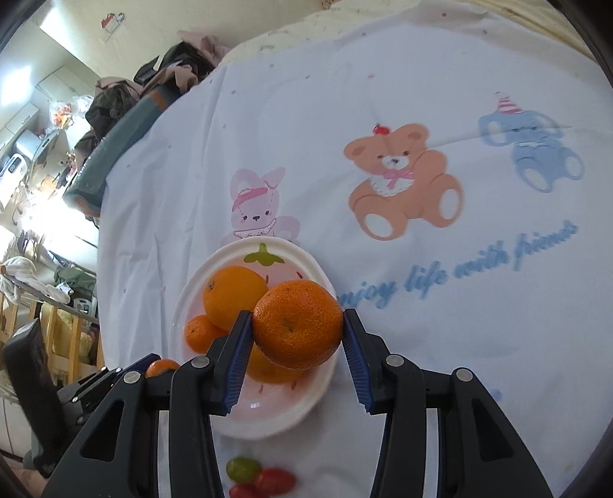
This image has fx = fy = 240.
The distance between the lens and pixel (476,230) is 15.6 cm.
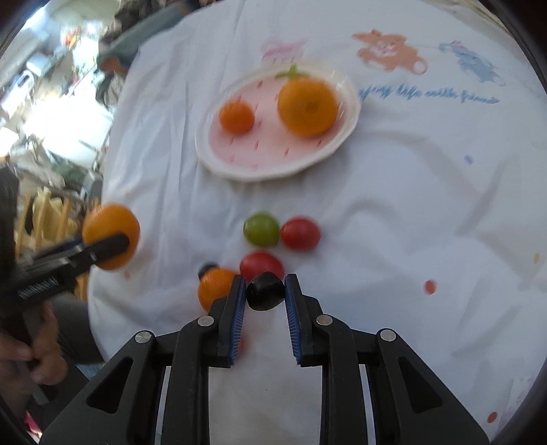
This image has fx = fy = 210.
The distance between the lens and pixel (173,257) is 22.1 cm.
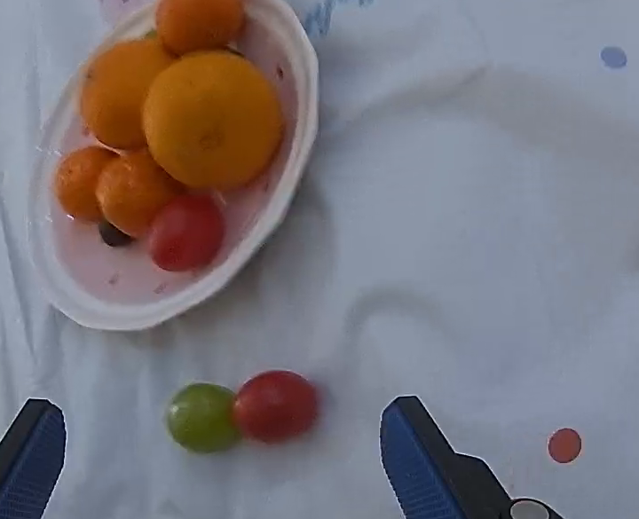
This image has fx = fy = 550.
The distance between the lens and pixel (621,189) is 16.7 cm.
